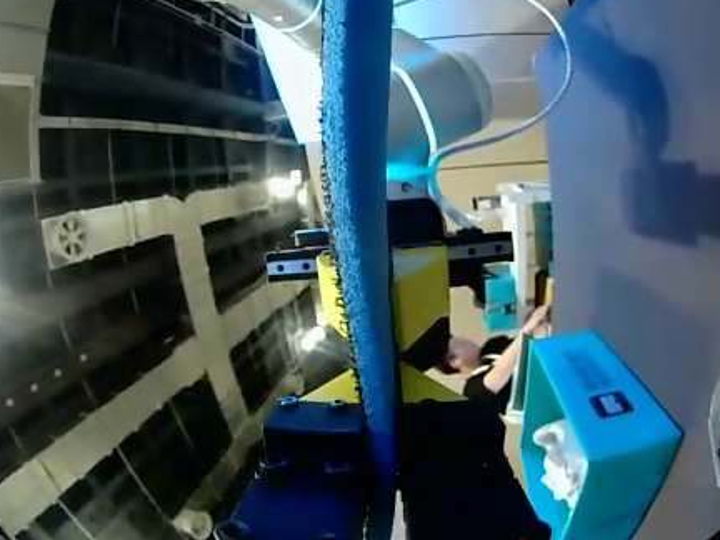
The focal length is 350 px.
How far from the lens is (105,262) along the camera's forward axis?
10.981 feet

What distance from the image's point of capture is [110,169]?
3.310 meters

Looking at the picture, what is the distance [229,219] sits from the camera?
5.227 metres

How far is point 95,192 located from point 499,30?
4219 millimetres

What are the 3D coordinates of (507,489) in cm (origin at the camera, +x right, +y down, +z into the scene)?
(2.8, 4.5, 5.7)

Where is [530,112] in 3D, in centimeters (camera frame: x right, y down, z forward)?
(99.1, -90.1, 172.8)

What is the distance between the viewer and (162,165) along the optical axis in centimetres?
402.8

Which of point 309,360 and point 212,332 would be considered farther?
point 309,360

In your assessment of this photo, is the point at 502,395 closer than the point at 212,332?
Yes

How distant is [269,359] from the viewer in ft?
19.356

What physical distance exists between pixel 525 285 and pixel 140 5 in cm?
553.1

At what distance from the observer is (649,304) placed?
0.376 meters

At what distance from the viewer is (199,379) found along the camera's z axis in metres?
4.480

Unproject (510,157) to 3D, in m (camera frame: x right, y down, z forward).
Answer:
(0.898, -0.659, 1.888)

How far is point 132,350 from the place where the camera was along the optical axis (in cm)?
357.6

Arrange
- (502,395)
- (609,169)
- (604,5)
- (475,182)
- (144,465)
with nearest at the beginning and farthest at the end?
(604,5), (609,169), (502,395), (475,182), (144,465)

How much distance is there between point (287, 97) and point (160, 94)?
3.518m

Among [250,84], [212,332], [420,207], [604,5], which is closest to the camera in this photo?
[420,207]

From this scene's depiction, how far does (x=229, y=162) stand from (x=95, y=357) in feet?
11.636

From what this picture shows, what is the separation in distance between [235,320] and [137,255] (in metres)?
1.953

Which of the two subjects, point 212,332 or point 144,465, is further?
point 212,332

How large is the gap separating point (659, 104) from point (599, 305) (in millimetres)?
408

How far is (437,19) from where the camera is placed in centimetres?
165.6
